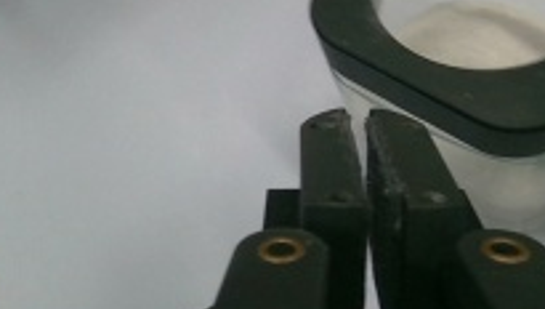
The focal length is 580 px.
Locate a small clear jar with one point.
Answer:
(527, 110)

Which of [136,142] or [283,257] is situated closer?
[283,257]

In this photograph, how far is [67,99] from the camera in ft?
0.920

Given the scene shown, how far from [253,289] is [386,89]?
0.268 ft

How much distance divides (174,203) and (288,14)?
0.319ft

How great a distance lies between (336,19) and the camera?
0.465ft

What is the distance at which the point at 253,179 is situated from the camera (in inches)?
8.98

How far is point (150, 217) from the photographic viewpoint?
23.7 cm

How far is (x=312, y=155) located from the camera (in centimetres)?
9.5

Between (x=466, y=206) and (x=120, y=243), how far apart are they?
18.3cm

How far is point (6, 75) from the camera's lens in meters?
0.302

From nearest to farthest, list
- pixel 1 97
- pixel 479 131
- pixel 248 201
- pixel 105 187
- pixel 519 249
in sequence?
pixel 519 249, pixel 479 131, pixel 248 201, pixel 105 187, pixel 1 97

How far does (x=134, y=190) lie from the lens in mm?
245

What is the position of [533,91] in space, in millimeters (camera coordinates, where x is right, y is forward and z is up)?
(55, 118, 13)

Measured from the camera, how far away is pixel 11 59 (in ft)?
1.003

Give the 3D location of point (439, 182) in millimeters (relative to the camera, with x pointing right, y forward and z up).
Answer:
(24, 82, -4)

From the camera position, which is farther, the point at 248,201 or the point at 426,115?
the point at 248,201
